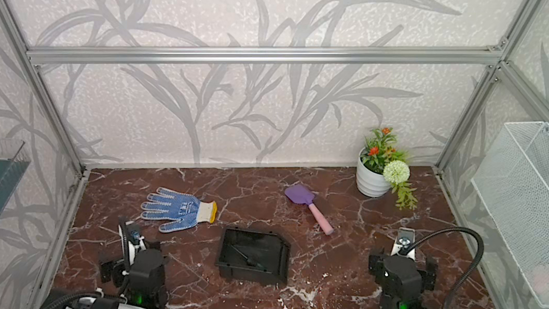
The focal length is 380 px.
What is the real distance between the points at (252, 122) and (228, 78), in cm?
16.5
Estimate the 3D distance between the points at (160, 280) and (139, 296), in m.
0.049
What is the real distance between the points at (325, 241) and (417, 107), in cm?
48.7
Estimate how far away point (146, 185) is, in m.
1.193
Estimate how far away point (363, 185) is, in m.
1.124
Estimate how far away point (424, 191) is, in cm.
118.2
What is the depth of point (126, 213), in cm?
112.0
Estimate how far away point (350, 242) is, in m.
1.059
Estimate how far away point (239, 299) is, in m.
0.951
